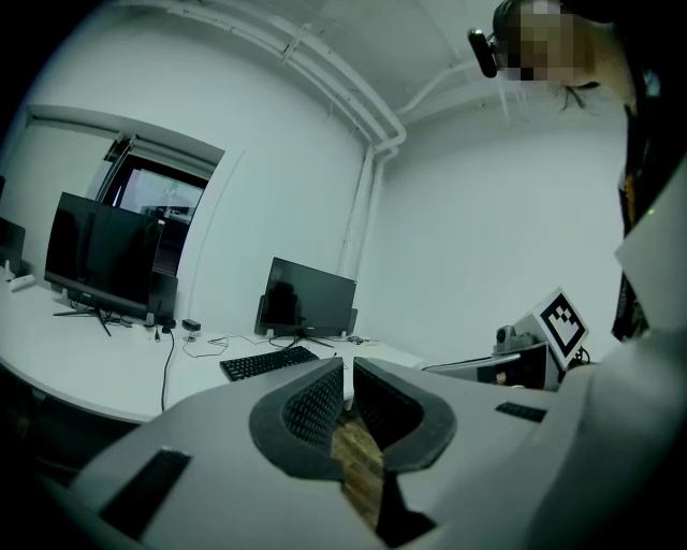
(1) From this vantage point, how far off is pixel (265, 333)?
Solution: approximately 87.9 centimeters
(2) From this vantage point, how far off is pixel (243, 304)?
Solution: approximately 88.1 centimeters
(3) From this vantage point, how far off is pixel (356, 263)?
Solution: approximately 151.0 centimeters
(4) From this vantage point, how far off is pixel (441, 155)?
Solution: approximately 123.6 centimeters
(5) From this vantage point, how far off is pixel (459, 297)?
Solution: approximately 100.6 centimeters
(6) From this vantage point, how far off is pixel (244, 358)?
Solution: approximately 52.7 centimeters
